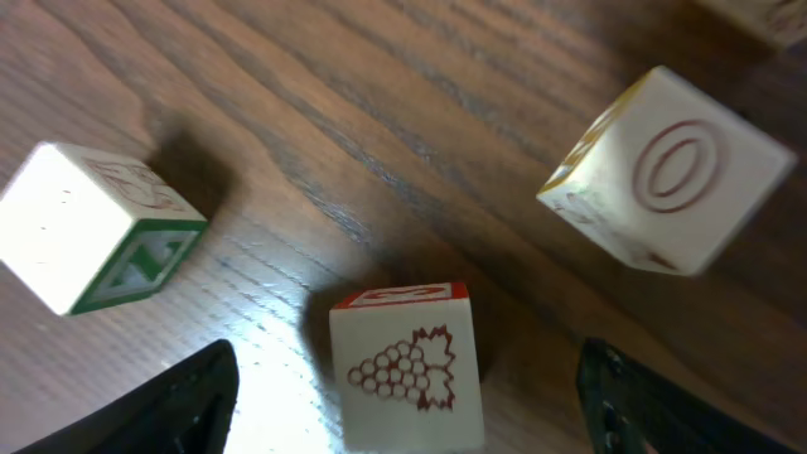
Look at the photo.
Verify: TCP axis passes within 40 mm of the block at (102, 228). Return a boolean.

false

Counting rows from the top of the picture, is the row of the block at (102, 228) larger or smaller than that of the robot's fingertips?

smaller

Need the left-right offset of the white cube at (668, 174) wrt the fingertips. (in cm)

right 5.2 cm

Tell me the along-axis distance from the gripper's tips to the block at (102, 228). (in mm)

12 mm

